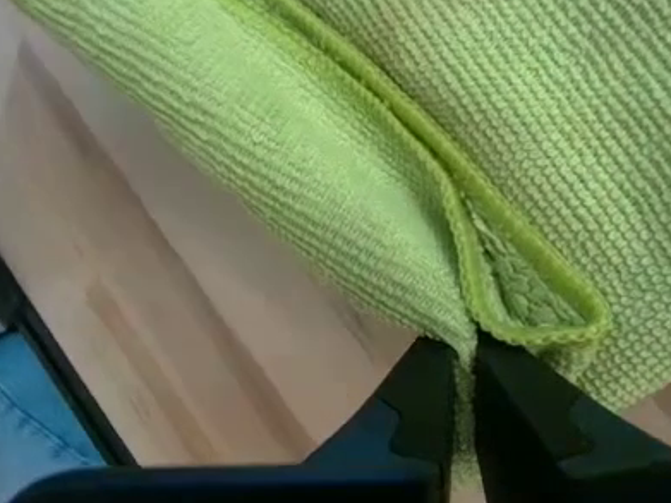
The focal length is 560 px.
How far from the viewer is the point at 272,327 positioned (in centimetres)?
16.0

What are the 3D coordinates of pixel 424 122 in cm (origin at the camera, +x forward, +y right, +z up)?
(11.3, 1.9, 2.6)

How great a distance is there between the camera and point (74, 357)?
9.25 inches

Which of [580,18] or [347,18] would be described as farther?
[347,18]

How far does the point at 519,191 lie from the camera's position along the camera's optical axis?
10.5cm

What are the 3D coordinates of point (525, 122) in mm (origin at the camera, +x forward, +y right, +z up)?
(102, 36, 25)

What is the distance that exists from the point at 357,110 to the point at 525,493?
83mm

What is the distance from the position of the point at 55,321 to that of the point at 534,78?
0.686 feet

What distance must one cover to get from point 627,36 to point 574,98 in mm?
13

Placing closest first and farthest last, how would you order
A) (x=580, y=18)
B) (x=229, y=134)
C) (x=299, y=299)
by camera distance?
(x=580, y=18) < (x=229, y=134) < (x=299, y=299)

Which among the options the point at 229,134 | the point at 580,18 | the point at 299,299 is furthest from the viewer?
the point at 299,299

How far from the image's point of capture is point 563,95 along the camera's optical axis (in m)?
0.098

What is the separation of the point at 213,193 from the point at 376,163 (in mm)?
61

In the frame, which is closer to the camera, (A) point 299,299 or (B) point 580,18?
(B) point 580,18

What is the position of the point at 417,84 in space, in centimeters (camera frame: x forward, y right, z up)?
(11.3, 1.7, 3.4)

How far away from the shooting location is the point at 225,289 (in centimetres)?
16.7

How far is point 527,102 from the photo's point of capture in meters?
0.102

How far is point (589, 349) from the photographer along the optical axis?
9.8 cm

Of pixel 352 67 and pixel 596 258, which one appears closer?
pixel 596 258

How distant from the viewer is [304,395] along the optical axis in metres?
0.159

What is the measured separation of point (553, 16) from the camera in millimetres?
97

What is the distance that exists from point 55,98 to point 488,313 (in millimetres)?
164

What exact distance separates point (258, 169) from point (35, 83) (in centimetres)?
12.7
